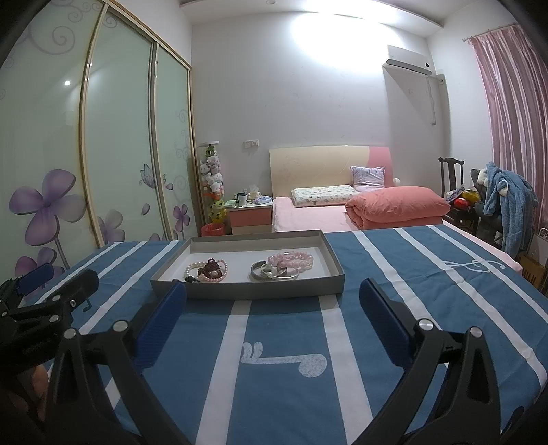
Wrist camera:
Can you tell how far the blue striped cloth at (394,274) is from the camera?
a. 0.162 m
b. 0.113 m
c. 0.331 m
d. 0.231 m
c
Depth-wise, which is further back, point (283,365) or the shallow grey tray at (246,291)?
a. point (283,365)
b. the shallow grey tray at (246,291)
b
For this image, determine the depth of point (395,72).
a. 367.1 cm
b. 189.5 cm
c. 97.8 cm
b
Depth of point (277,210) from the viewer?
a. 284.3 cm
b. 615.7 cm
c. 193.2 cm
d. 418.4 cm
c
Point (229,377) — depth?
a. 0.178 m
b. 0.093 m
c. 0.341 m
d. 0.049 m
a
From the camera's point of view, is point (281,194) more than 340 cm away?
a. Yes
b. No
b
